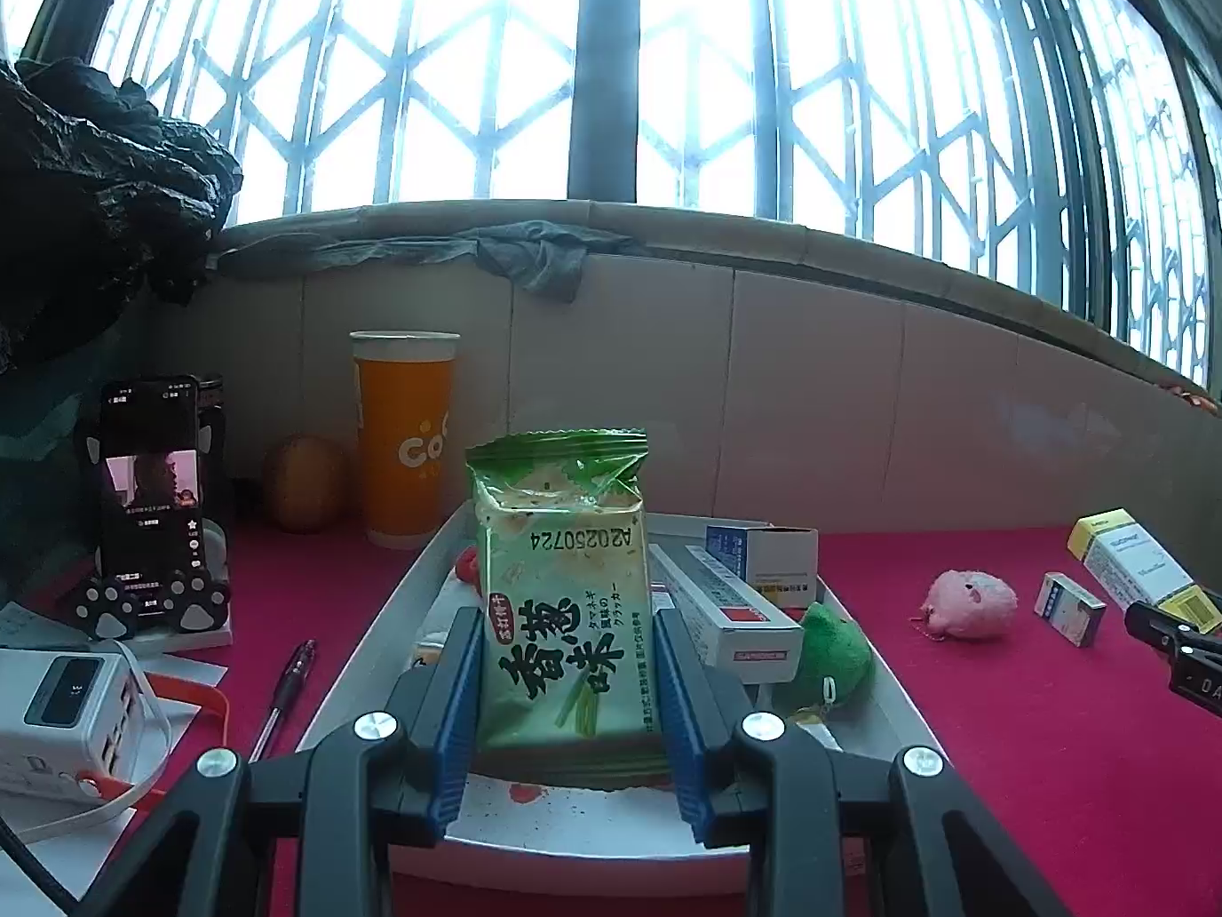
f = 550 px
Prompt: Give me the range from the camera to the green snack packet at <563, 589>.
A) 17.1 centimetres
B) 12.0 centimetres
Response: B

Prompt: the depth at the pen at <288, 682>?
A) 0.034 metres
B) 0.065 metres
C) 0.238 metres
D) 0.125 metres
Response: C

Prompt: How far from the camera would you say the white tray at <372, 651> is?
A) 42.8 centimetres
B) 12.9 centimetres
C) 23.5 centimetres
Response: C

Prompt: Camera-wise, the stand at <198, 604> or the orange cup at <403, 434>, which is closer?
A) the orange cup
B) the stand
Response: B

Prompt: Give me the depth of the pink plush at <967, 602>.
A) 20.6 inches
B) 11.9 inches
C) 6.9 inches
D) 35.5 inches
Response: B

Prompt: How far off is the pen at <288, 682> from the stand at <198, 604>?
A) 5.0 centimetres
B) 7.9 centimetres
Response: B

